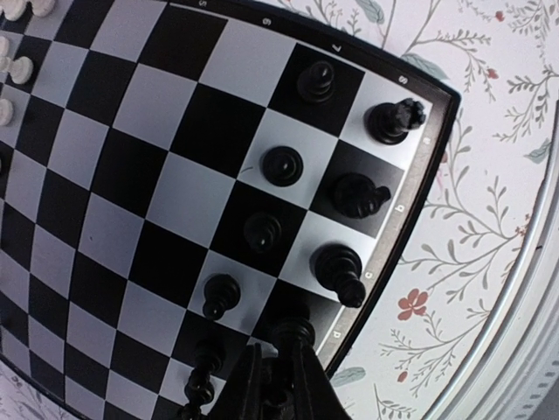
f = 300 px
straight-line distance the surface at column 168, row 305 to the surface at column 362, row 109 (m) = 0.121
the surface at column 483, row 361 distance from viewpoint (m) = 0.145
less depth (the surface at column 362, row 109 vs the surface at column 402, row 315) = surface at column 362, row 109
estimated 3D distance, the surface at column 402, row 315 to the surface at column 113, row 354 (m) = 0.157
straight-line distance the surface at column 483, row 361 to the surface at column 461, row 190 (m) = 0.118
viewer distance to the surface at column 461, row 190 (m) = 0.133
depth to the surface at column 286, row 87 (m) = 0.114
